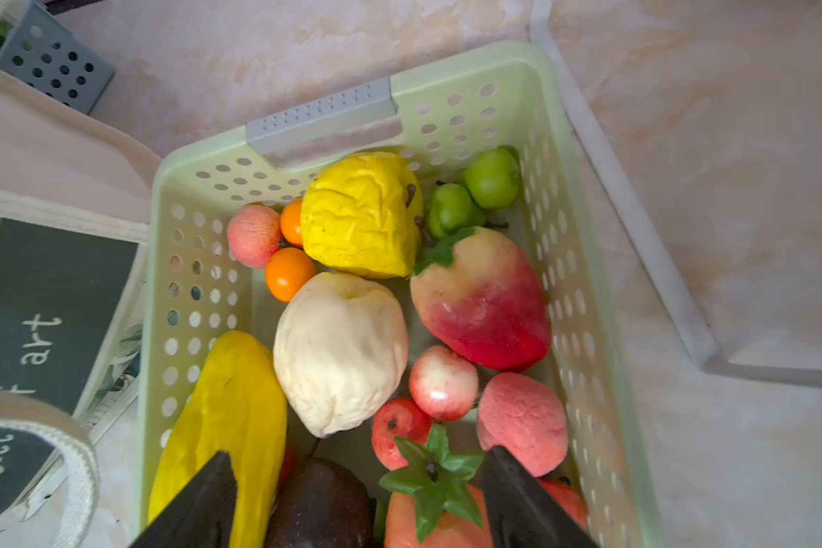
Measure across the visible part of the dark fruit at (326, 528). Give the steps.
Physical size ~ 5.0 cm
Edges: (268, 528), (373, 528)
Size in pixels = 373 - 268 = 105 px
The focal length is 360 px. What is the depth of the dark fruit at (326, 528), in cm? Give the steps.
Depth = focal length * physical size / size in pixels = 360 * 5.0 / 105 = 17.1 cm
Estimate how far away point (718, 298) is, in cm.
17.5
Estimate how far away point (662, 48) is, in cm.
20.4
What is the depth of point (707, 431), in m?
0.168
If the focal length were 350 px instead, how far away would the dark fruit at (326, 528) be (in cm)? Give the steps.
Depth = focal length * physical size / size in pixels = 350 * 5.0 / 105 = 16.7 cm
